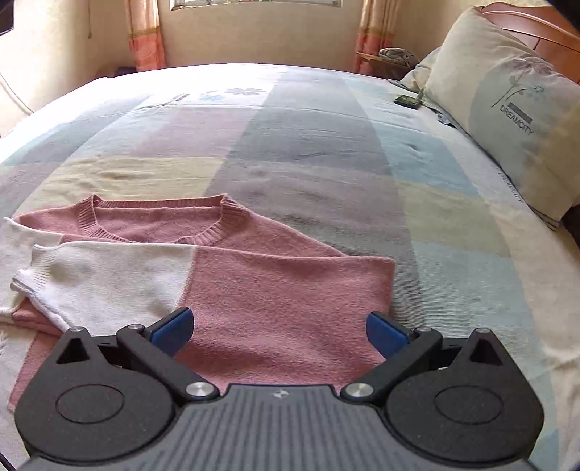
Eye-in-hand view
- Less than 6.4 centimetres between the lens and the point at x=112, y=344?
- no
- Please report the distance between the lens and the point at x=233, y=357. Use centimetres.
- Close to 16.8 centimetres.
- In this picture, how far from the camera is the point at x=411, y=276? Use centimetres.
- It's about 23.7 centimetres away.
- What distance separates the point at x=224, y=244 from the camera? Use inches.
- Looks like 9.6 inches.
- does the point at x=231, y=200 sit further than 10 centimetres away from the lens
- yes
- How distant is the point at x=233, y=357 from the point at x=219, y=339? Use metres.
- That's roughly 0.016 metres.
